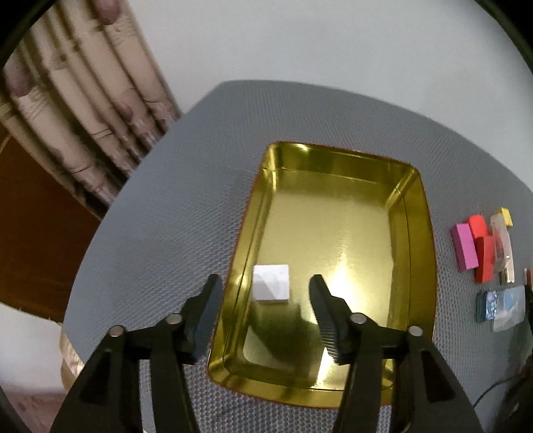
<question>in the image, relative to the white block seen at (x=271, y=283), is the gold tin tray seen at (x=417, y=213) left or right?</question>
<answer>Right.</answer>
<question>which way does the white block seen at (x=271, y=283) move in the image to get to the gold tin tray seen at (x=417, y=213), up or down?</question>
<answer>Up.</answer>
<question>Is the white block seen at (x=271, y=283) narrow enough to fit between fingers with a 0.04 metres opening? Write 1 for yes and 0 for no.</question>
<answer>1</answer>
